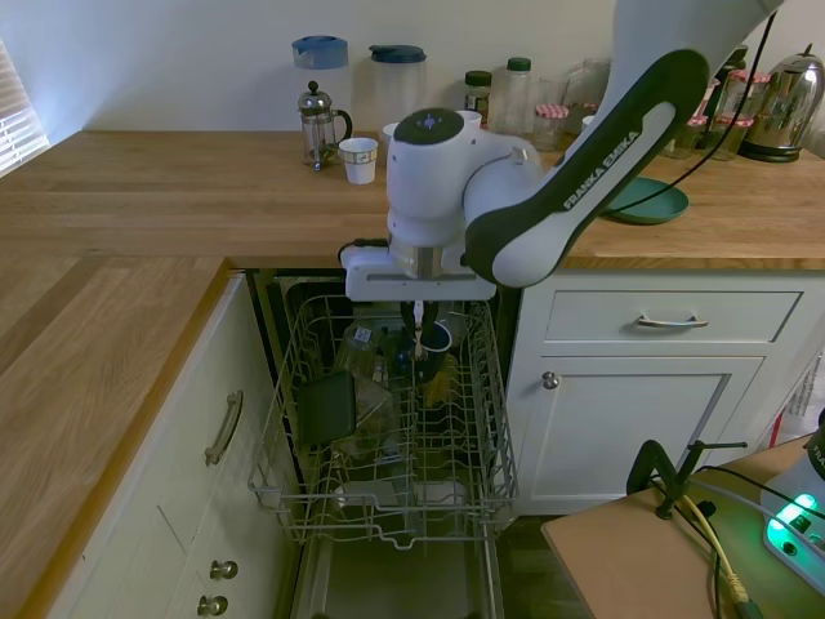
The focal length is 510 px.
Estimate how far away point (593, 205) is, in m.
0.461
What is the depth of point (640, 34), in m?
0.406
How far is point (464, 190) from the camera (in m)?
0.553
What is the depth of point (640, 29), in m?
0.406
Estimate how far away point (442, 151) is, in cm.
49.9
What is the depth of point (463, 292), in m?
0.680
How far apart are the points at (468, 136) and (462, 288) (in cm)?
22.0
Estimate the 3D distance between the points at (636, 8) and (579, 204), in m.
0.158
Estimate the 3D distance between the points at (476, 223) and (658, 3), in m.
0.226
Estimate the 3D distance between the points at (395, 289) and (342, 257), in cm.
8.1
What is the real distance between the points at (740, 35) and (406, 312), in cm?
47.1
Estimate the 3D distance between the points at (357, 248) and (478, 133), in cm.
20.6
